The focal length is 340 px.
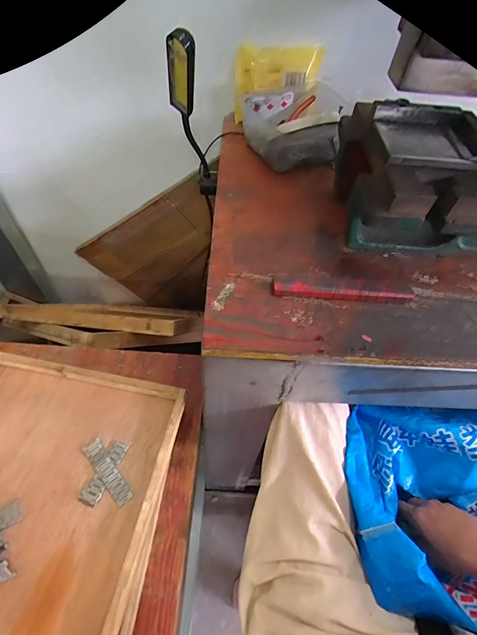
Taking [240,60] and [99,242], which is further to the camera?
[99,242]

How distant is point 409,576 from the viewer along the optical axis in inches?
13.20

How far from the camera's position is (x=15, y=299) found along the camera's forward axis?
3.195ft

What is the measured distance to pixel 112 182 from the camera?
743 mm

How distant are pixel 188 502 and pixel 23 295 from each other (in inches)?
32.61

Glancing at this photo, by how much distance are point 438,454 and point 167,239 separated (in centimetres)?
71.8

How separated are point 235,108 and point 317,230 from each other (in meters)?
0.346

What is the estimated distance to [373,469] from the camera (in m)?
0.435

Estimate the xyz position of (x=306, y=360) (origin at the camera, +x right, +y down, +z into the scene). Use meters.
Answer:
(0.068, 0.043, 0.338)

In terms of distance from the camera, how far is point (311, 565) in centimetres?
35.8

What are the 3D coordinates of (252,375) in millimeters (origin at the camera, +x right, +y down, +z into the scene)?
(15, 63, 367)

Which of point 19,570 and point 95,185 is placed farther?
point 95,185

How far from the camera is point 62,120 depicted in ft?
2.178

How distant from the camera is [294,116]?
0.577 m

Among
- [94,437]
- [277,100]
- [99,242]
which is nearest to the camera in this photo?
[94,437]

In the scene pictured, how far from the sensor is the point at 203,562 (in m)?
0.808

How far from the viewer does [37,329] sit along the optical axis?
70.7 cm

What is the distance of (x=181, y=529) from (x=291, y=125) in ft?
1.768

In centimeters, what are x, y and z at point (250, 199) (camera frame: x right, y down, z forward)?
(1.7, -16.5, 47.4)

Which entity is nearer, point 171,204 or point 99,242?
point 171,204

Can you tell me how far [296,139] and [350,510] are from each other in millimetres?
526

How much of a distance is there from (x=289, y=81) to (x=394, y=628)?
0.750m

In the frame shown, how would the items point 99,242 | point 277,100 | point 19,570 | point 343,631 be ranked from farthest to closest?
point 99,242
point 277,100
point 19,570
point 343,631
